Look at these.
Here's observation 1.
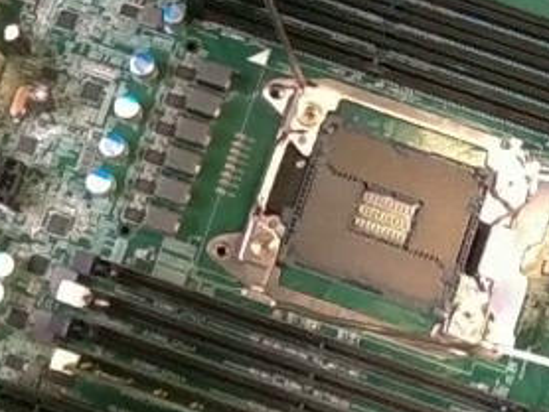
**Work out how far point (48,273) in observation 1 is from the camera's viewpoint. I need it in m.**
Depth: 0.250 meters.

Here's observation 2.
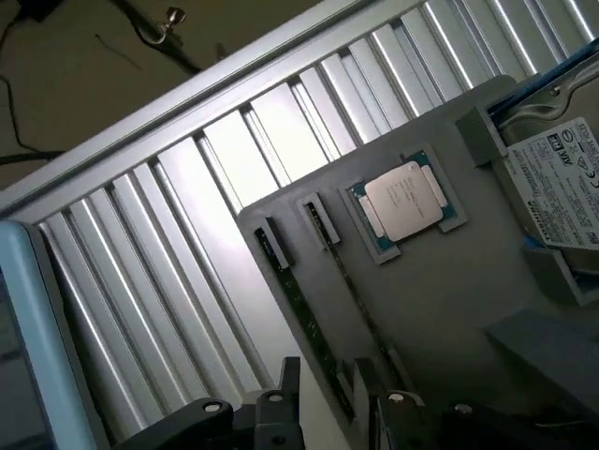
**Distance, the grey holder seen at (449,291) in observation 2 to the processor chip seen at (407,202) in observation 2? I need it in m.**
0.067 meters

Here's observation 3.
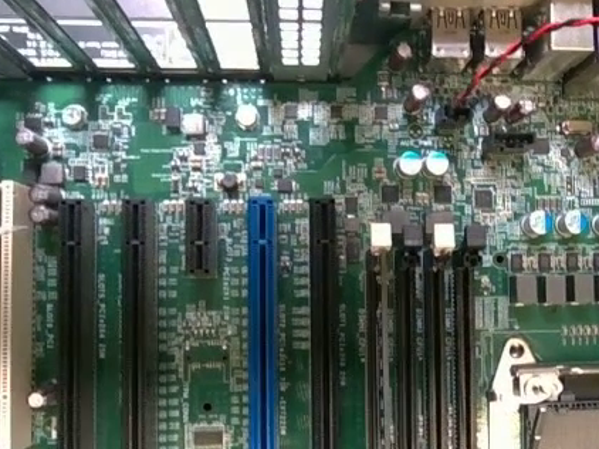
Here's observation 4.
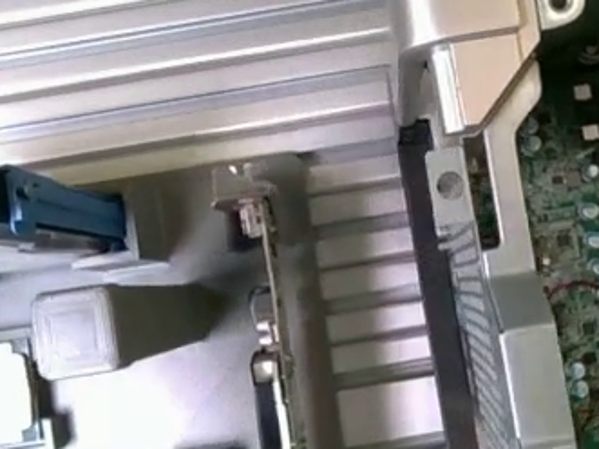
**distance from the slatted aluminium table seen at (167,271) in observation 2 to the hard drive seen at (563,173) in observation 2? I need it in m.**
About 0.250 meters apart.

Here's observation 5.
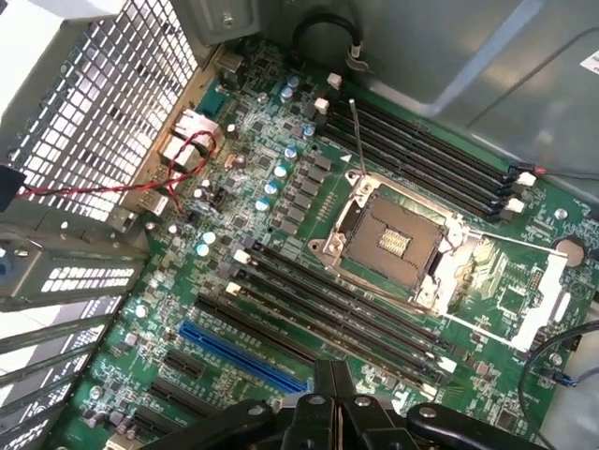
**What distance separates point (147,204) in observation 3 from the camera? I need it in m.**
About 0.186 meters from the camera.

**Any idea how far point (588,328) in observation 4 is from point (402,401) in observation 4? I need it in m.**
I'd say 0.104 meters.

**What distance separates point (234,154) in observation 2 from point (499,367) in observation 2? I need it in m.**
approx 0.233 meters

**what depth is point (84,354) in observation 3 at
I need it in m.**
About 0.186 meters from the camera.

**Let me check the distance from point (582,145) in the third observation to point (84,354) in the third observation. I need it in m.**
Around 0.185 meters.

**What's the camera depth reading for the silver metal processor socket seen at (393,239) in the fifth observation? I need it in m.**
The camera is 0.256 meters from the silver metal processor socket seen at (393,239) in the fifth observation.

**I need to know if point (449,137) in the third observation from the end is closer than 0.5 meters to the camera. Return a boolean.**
True

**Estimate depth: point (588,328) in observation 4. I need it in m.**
Its depth is about 0.343 meters.

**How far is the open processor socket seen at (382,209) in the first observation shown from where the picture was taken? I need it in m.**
Its depth is about 0.263 meters.

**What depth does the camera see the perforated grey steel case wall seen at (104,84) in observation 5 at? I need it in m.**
It's about 0.159 meters away.

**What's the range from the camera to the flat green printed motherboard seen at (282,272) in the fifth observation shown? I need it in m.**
Estimated at 0.247 meters.

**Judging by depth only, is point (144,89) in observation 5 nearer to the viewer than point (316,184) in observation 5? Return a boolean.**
True

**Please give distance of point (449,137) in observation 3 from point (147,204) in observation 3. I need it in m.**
0.106 meters or so.

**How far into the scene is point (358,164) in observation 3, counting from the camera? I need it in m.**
0.198 meters or so.

